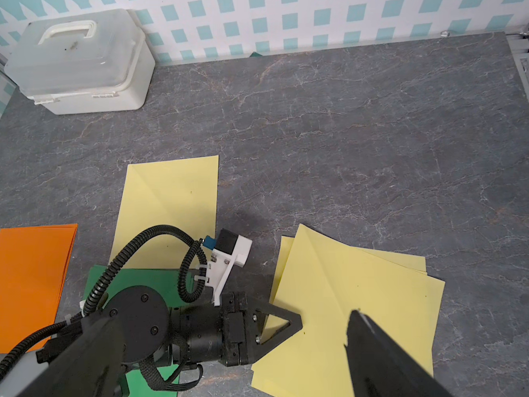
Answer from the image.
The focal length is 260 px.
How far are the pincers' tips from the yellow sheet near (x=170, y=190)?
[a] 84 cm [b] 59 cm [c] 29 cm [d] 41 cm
d
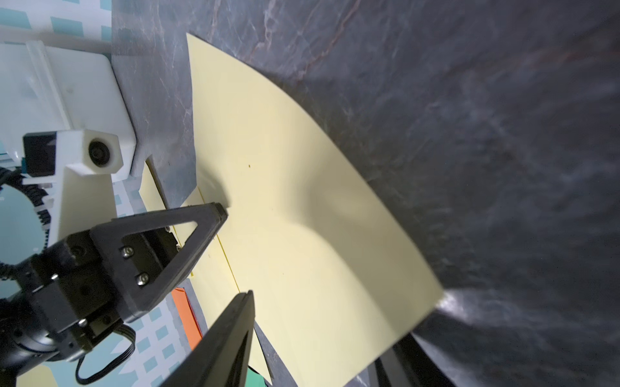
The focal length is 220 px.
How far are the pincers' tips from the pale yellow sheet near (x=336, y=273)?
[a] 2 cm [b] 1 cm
a
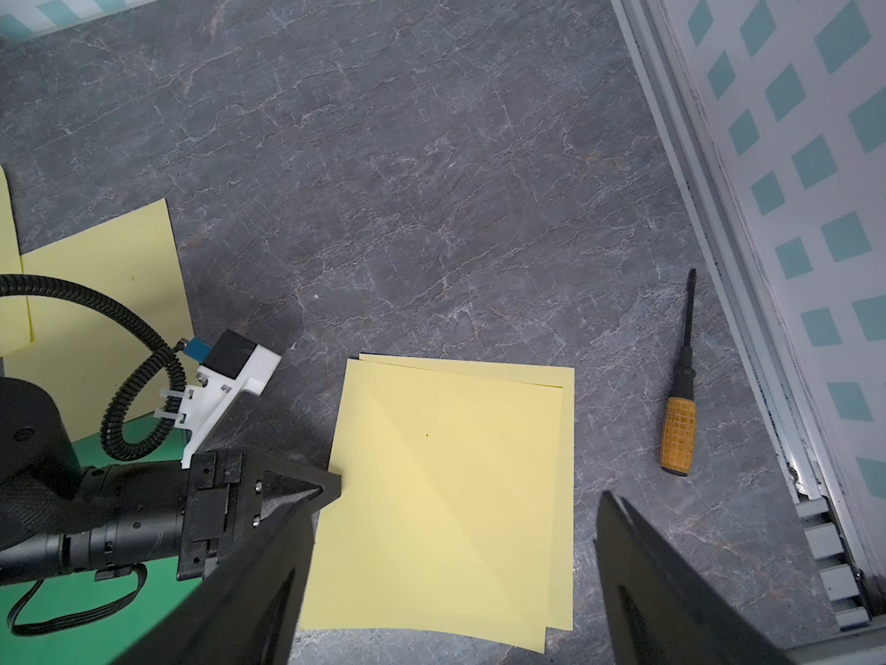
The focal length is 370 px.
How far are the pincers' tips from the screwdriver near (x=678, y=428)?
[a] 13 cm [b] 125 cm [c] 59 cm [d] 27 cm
d
